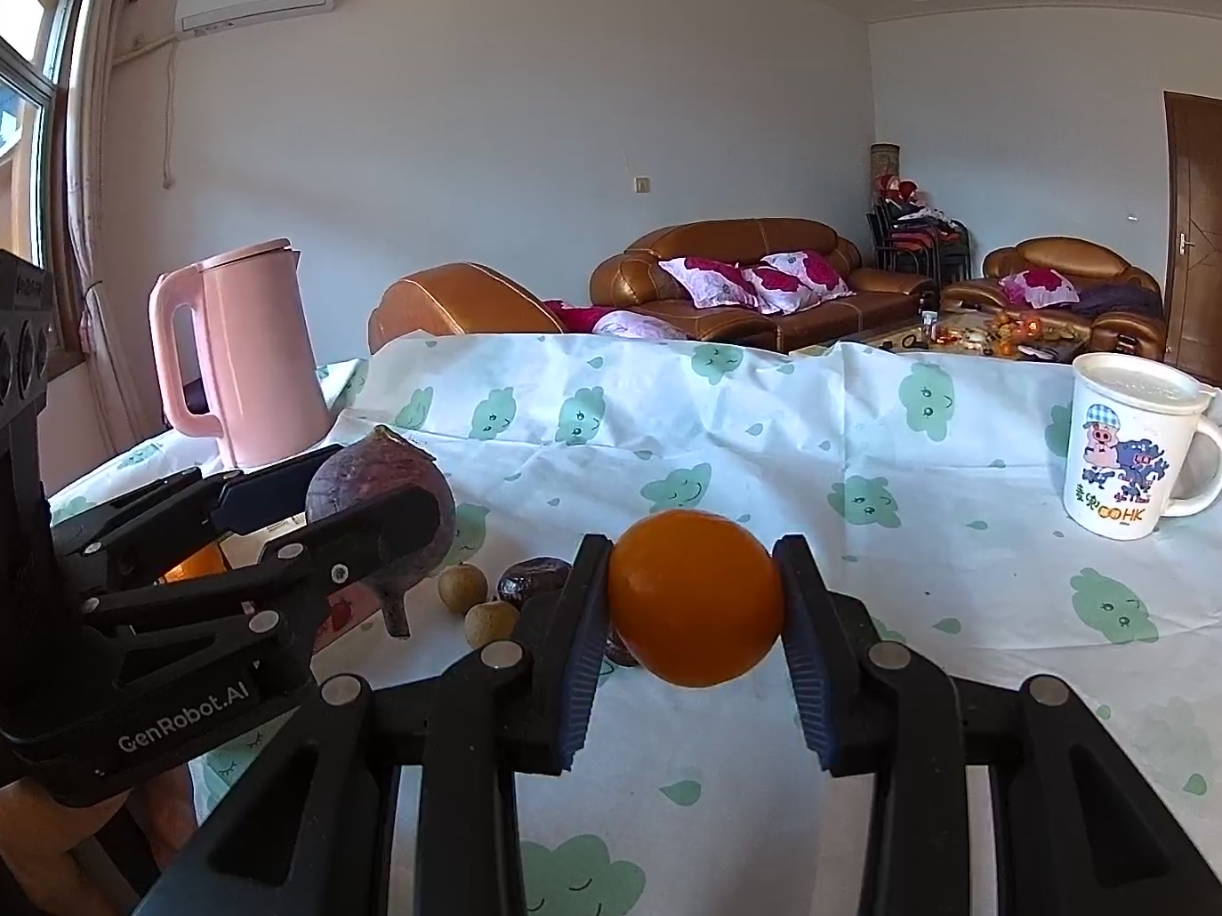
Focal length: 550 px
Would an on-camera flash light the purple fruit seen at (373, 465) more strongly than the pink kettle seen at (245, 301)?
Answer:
yes
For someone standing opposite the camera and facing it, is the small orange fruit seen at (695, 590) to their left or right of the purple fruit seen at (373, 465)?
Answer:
left
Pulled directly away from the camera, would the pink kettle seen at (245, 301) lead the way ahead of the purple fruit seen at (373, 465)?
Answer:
yes
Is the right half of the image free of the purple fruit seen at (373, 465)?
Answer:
yes
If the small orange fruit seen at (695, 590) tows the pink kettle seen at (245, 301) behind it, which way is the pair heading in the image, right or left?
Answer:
right
